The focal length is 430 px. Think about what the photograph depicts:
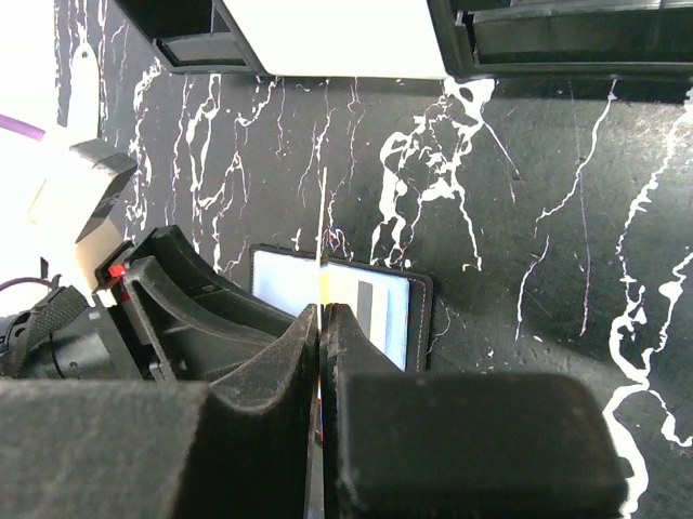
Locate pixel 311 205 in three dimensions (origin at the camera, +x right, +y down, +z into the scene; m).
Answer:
(-0.024, -0.039, 0.289)

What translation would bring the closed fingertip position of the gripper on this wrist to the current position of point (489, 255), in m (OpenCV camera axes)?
(0.080, -0.021, 0.064)

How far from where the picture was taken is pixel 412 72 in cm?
19.7

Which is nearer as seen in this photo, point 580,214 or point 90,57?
point 580,214

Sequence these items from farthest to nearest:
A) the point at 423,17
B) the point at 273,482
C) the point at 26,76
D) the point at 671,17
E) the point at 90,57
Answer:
the point at 26,76 > the point at 90,57 > the point at 423,17 > the point at 671,17 > the point at 273,482

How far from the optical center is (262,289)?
322 mm

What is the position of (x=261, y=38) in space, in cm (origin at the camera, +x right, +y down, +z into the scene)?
(-4.7, -12.3, 23.0)

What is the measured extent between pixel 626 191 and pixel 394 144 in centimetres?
11.8

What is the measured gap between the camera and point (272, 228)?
0.317 meters

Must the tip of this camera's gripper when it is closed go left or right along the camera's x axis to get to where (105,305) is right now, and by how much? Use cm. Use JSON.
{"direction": "left", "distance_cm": 10.9}

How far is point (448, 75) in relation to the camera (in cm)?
18.6

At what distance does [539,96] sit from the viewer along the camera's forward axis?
0.191 metres

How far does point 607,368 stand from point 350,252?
5.96 inches

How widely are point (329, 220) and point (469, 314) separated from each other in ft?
0.357

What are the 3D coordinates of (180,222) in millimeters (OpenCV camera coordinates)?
(-157, -39, 400)

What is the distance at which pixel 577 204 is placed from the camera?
186 mm

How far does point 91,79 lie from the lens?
0.493 m

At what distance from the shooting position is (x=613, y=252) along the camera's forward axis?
0.179 m

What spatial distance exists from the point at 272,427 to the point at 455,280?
7.34 inches

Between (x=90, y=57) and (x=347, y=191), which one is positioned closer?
(x=347, y=191)

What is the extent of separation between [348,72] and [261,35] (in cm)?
5.3

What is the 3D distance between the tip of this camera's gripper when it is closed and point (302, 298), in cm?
14.6

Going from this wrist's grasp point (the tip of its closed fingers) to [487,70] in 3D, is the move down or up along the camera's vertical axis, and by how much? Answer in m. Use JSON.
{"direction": "up", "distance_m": 0.096}

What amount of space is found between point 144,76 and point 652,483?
0.489 metres

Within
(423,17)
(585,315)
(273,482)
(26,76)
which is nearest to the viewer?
(273,482)

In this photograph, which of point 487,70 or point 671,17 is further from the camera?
point 487,70

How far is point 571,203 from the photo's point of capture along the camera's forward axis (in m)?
0.188
